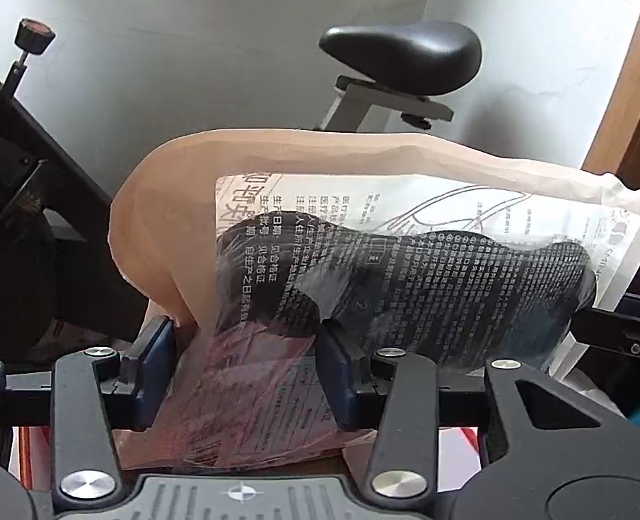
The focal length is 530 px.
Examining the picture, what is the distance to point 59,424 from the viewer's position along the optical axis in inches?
2.84

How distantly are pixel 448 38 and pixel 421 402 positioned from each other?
2.297 ft

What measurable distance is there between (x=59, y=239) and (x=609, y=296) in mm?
779

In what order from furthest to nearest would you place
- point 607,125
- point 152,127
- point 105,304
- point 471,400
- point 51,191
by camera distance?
point 152,127 > point 105,304 > point 51,191 > point 607,125 > point 471,400

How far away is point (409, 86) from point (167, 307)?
0.666 metres

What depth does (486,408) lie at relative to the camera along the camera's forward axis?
95 mm

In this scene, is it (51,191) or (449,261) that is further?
(51,191)

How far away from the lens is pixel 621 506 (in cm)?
5.5

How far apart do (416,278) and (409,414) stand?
7.6 centimetres

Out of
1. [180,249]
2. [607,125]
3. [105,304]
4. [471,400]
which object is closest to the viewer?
[471,400]

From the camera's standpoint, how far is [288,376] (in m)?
0.153

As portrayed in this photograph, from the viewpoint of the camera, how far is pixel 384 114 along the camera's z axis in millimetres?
1102

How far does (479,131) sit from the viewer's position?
85.0 centimetres

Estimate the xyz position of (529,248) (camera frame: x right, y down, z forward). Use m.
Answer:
(0.071, -0.003, 0.170)

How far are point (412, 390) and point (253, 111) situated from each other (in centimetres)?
98.9

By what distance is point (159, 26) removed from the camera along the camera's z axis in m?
0.867

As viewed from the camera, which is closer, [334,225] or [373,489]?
[373,489]

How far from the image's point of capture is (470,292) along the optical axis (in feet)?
0.546

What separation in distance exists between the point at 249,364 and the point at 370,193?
0.189ft

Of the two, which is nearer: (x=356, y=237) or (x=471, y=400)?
(x=471, y=400)

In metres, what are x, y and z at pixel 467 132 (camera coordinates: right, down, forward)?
(0.260, -0.214, 0.877)

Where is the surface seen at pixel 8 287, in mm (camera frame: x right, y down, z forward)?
(-492, 54, 739)

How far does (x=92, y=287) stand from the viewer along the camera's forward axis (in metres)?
0.826
